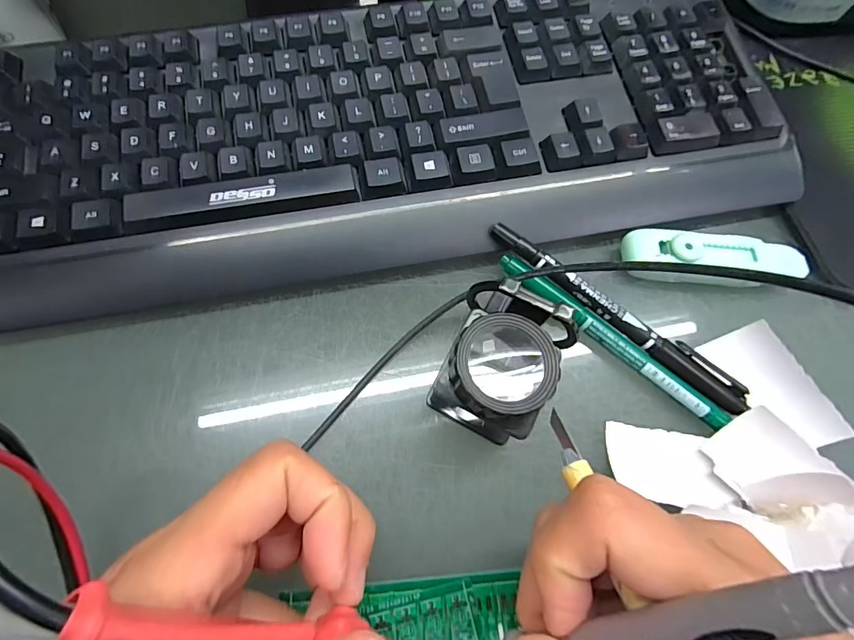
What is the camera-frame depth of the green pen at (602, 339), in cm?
21.2
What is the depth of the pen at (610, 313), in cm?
21.2
